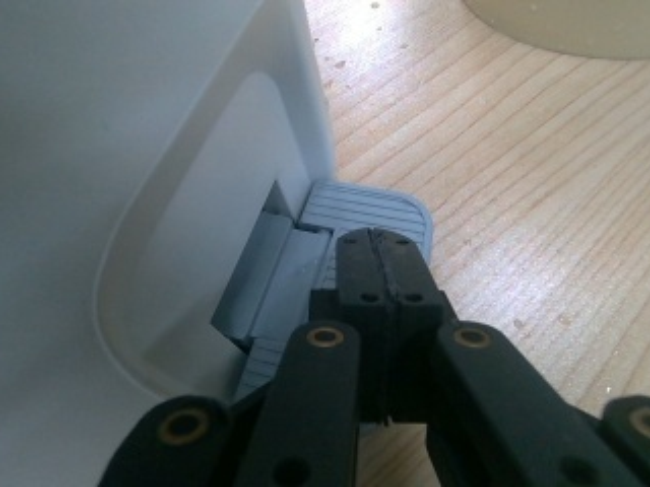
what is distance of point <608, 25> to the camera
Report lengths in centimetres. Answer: Around 14.9 centimetres
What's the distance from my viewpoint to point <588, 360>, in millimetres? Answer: Around 107 millimetres
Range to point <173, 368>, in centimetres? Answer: Around 7.8 centimetres
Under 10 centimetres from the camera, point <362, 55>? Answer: No
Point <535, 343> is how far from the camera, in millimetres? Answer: Around 111 millimetres
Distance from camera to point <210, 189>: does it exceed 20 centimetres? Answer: No
